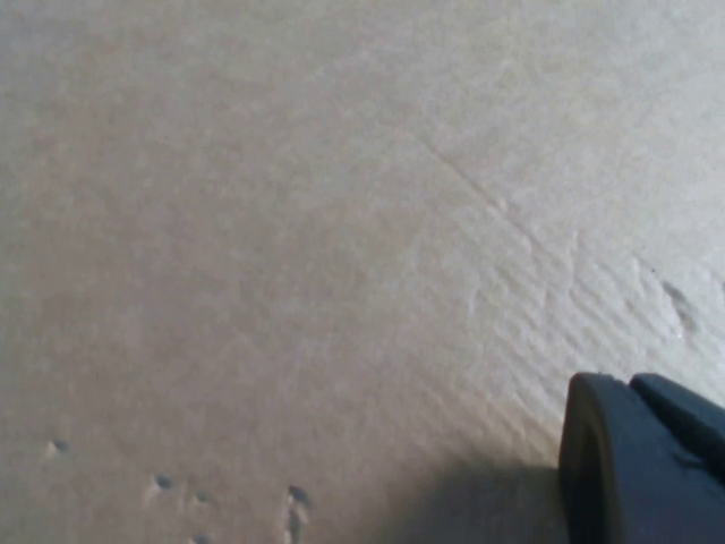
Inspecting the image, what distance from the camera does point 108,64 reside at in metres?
0.132

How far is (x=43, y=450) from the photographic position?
0.311 feet

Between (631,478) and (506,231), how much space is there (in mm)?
66

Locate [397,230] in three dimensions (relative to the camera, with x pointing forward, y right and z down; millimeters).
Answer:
(127, 7, -9)

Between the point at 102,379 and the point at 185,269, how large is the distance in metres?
0.022

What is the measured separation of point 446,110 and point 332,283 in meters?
0.052

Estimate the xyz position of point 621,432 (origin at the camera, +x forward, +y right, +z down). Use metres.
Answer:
(0.083, 0.031, 0.018)

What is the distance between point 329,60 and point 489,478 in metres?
0.090

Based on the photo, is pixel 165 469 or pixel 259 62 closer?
pixel 165 469

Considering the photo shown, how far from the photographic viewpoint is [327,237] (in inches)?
4.84

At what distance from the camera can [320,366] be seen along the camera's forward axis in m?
0.110

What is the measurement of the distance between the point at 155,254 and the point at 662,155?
0.111 meters

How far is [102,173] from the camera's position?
11.9cm

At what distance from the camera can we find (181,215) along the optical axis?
118mm

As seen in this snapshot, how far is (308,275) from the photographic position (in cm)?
11.8

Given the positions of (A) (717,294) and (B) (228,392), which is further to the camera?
(A) (717,294)

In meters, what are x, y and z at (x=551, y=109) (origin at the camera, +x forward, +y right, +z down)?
(0.154, 0.043, -0.038)

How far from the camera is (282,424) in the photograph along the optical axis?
104 millimetres

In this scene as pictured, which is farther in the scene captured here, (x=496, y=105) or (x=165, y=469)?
(x=496, y=105)

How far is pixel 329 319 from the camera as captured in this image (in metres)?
0.115

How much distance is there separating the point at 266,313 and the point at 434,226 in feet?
0.123
